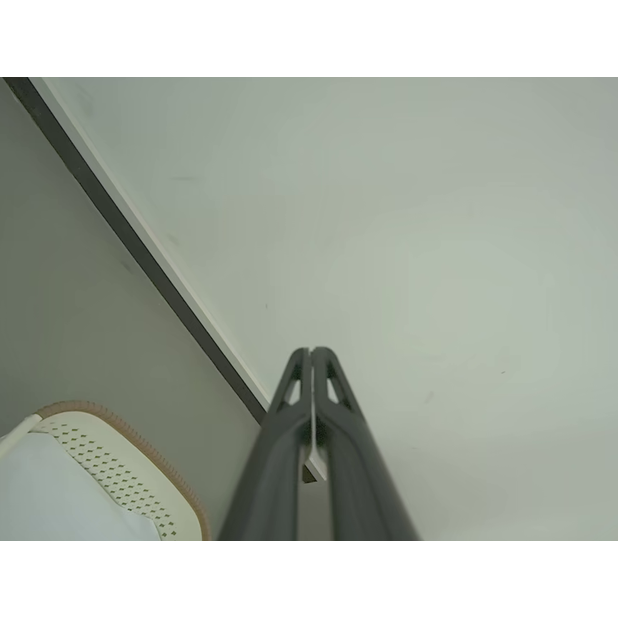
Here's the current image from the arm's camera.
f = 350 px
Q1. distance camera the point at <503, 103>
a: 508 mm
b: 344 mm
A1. a: 508 mm

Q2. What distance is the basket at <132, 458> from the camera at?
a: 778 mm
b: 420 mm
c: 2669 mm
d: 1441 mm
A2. b: 420 mm

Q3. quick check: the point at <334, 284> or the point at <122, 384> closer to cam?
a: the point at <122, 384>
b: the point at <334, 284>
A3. a: the point at <122, 384>

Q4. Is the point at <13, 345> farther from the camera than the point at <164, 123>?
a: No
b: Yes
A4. a: No

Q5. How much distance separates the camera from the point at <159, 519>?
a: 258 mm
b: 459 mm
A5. b: 459 mm

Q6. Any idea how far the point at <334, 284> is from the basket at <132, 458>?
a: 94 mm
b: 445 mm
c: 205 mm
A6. b: 445 mm

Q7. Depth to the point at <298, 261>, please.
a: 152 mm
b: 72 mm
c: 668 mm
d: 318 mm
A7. c: 668 mm

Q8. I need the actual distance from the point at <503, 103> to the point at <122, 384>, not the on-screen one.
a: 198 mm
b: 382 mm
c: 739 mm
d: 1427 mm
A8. c: 739 mm

